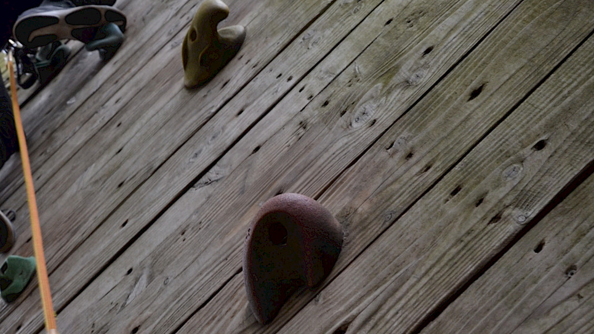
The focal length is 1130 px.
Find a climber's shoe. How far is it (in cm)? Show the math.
Location: (64, 24)
Endpoints: (13, 30), (125, 15)
Size in the image = √((125 - 13)² + (30 - 15)²) = 113 px
Actual size ≈ 26.6 cm
Depth = focal length · actual size / size in the image = 1130 · 26.6 / 113 = 266.0 cm
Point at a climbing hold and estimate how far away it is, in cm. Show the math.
Location: (287, 251)
Endpoints: (253, 313), (314, 199)
Size in the image = √((314 - 253)² + (313 - 199)²) = 129 px
Actual size ≈ 17.7 cm
Depth = focal length · actual size / size in the image = 1130 · 17.7 / 129 = 155.0 cm
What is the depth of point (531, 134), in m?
1.468
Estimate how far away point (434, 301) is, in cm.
139.3
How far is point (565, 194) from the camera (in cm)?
138.0
